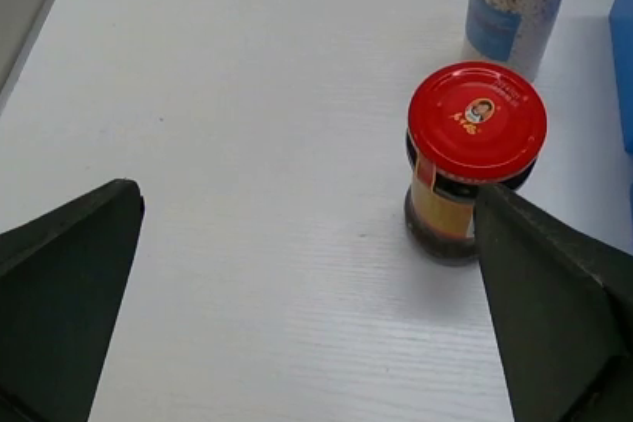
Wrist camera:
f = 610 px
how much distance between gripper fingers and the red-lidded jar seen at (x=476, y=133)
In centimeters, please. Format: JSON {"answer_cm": 15.6}
